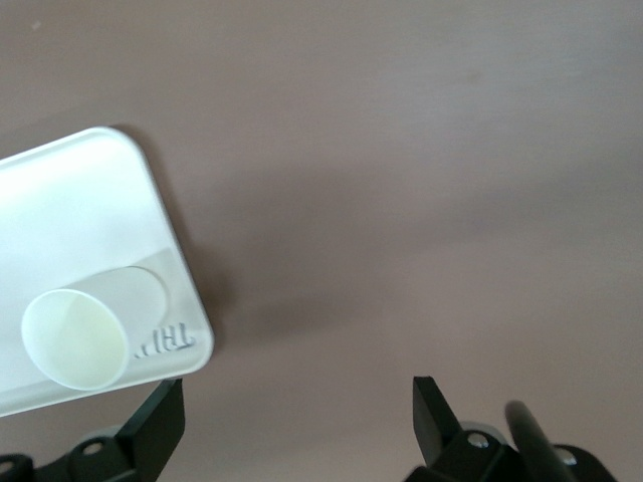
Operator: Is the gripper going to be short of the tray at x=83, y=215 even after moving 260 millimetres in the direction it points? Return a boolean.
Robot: false
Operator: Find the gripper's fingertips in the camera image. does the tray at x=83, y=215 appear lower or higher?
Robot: In the camera image, the tray at x=83, y=215 appears higher than the gripper's fingertips.
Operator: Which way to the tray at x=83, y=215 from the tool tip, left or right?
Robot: For the tray at x=83, y=215, it's left.
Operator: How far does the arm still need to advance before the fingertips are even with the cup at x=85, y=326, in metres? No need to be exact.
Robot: About 0.13 metres, forward only.
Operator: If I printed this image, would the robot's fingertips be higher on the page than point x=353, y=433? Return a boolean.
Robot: True.
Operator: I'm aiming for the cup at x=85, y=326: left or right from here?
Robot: The cup at x=85, y=326? left.
